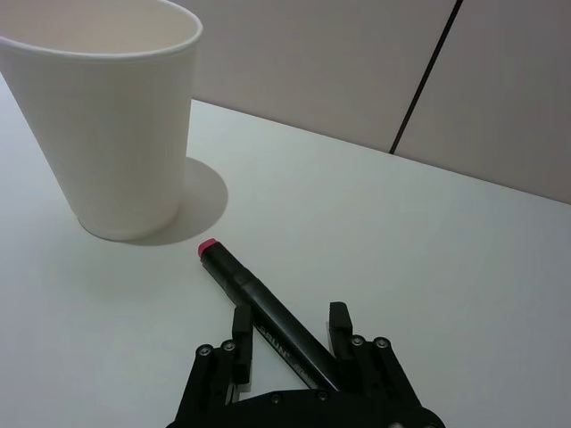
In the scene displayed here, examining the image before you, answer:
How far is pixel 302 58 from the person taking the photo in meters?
0.307

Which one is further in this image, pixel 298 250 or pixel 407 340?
pixel 298 250

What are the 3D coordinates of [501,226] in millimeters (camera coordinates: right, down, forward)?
(178, 10, 284)

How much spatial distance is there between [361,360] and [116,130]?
0.150m

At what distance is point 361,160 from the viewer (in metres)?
0.312

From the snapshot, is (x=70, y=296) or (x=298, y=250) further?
(x=298, y=250)

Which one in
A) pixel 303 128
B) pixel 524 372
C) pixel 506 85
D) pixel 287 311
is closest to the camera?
pixel 287 311

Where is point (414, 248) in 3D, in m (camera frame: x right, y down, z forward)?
(0.097, 0.025, 0.260)

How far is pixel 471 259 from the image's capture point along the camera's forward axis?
26.0 cm

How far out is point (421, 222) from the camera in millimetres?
277

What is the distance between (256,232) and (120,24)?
148 mm

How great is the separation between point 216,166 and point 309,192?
0.253 feet

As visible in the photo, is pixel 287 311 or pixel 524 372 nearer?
pixel 287 311

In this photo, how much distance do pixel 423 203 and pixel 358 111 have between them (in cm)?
10.7

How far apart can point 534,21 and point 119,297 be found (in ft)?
1.102

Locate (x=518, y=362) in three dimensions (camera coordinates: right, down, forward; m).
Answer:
(0.144, 0.091, 0.213)

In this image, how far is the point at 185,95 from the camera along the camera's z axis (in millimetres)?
181

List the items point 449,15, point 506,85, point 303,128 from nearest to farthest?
point 449,15 → point 506,85 → point 303,128

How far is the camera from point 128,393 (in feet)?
0.561

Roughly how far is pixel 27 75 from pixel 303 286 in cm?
17.6

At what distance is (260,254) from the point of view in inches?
9.29

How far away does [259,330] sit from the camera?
0.194m

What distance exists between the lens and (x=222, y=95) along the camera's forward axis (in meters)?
0.350
